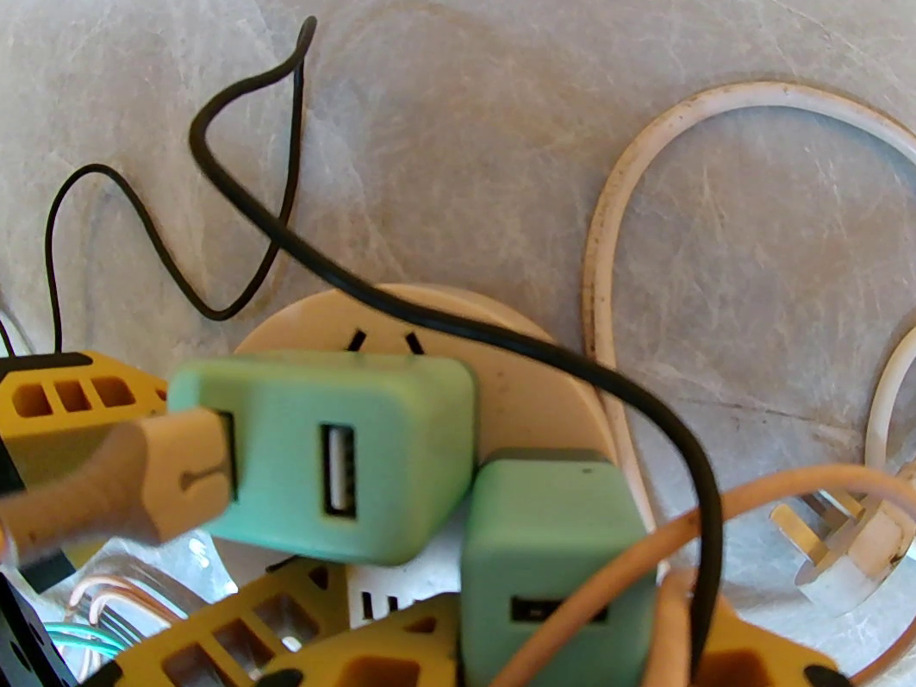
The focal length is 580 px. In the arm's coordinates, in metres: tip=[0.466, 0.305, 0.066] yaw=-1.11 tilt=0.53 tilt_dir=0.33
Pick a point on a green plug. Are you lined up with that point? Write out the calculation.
Green plug: pixel (547, 553)
Going straight down, the gripper lands at: (550, 600)
Error right in the image ≈ -0.003 m
Error up in the image ≈ 0.018 m
Image right, in the arm's axes = (cos(yaw), sin(yaw)) = (cos(-1.11), sin(-1.11)) = (0.445, -0.896)
Image up, in the arm's axes = (-sin(yaw), cos(yaw)) = (0.896, 0.445)
Move = error right × image right + error up × image up = -0.003 × (0.445, -0.896) + 0.018 × (0.896, 0.445) = (0.015, 0.011) m
Goal = tip + move = (0.466, 0.305) + (0.015, 0.011) = (0.481, 0.316) m
Distance to move = √(0.015² + 0.011²) = 0.019 m
Lined up (within 0.02 m)? 0.019 < 0.02, so yes
